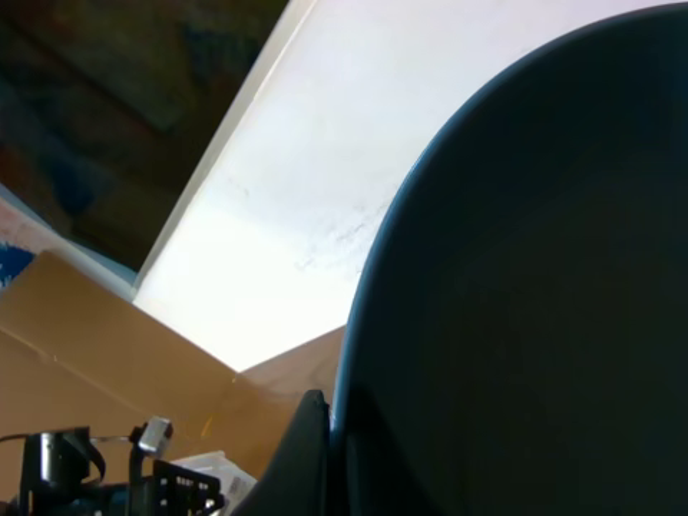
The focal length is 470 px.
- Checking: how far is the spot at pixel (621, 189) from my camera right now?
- Roughly 14.9 centimetres.
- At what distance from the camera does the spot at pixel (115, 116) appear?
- Somewhere near 121.2 centimetres.
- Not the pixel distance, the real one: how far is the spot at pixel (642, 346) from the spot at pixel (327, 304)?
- 69.0 centimetres or so.
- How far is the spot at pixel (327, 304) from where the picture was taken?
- 82.8 centimetres from the camera.
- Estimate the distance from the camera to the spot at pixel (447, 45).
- 41.1 centimetres or so.
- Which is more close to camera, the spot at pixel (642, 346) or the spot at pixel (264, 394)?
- That's the spot at pixel (642, 346).
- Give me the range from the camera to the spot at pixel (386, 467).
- Roughly 6.2 centimetres from the viewpoint.
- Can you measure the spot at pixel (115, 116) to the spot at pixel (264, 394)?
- I'd say 83.4 centimetres.
